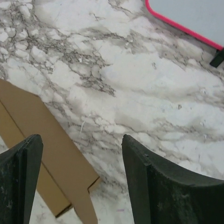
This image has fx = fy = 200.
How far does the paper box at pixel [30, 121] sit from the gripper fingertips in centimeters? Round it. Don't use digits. twelve centimetres
